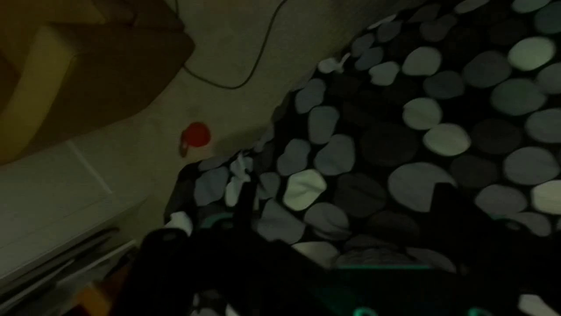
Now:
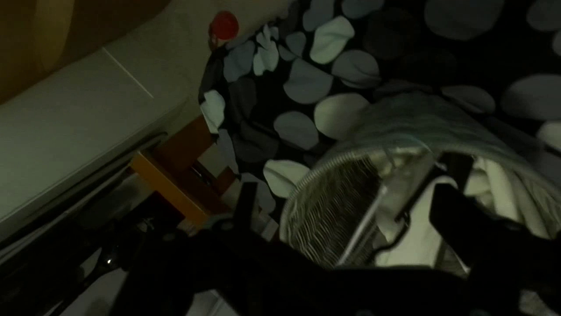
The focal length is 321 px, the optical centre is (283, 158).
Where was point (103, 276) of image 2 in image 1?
out of view
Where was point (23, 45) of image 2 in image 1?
out of view
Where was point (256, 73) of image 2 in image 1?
[227, 203]
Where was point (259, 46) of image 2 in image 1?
[233, 176]
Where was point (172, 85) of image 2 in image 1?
[135, 182]
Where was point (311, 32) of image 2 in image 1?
[285, 177]
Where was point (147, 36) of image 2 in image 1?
[118, 133]
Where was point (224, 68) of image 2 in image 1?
[195, 189]
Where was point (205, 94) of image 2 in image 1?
[172, 214]
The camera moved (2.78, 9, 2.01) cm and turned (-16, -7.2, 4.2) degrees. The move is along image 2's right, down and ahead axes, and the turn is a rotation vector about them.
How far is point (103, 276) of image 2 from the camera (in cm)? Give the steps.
Same point in image 1: out of view, so can't triangulate
Depth by eye ≈ 185.1 cm
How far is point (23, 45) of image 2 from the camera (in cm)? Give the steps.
Same point in image 1: out of view, so can't triangulate
Depth by eye ≈ 116.7 cm
